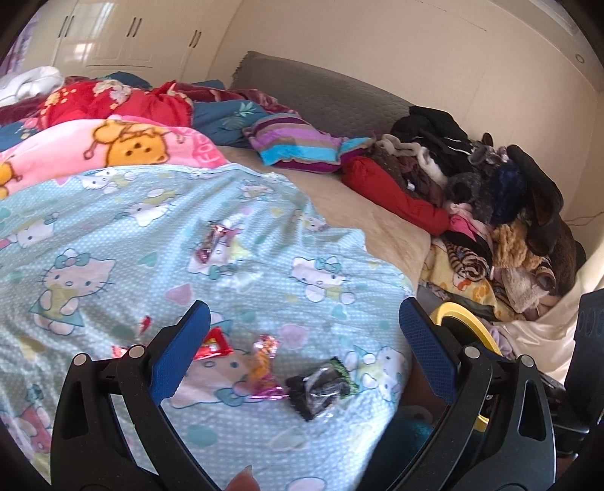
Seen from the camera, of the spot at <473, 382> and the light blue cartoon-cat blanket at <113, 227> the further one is the light blue cartoon-cat blanket at <113, 227>.
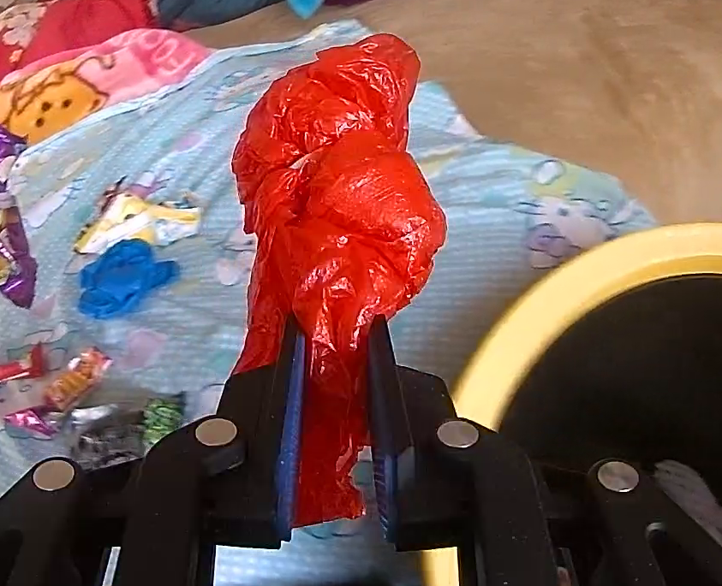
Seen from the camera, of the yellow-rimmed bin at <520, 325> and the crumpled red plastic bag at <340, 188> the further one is the yellow-rimmed bin.
